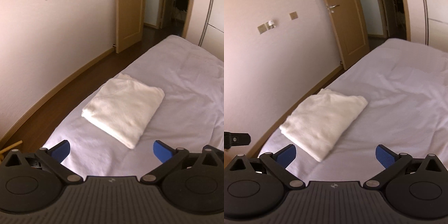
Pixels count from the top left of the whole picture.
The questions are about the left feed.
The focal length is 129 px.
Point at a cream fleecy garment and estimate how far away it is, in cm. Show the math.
Location: (123, 106)
Opposite edges: (100, 88), (149, 121)
Apparent size = sqrt((149 - 100)^2 + (121 - 88)^2) = 59 px
Physical size: about 22.9 cm
Distance from the camera = focal length * physical size / apparent size = 129 * 22.9 / 59 = 50.1 cm
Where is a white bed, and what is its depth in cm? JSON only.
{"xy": [192, 89], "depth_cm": 58.1}
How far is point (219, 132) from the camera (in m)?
0.47
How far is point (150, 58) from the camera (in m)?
0.74
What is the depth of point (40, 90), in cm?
120.0
